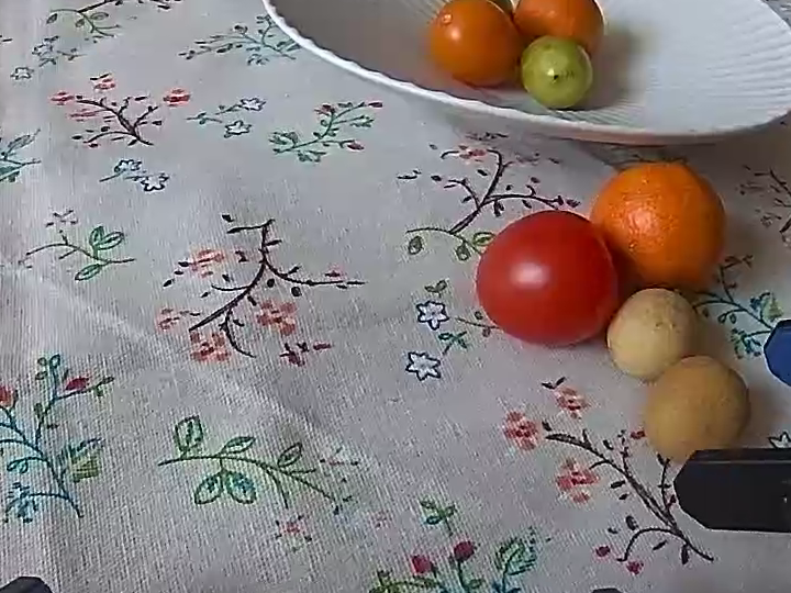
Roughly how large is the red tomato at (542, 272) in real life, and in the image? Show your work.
True span ≈ 3.5 cm
Edges: (520, 220), (572, 344)
Span in the image = √((572 - 520)² + (344 - 220)²) = 134 px
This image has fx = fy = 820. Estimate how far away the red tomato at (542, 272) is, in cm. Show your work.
Depth = focal length · true span / span in the image = 820 · 3.5 / 134 = 21.4 cm
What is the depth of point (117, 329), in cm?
20.9
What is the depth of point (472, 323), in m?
0.218
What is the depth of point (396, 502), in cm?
18.2
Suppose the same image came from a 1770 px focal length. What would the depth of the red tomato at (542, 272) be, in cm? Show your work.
Depth = focal length · true span / span in the image = 1770 · 3.5 / 134 = 46.2 cm
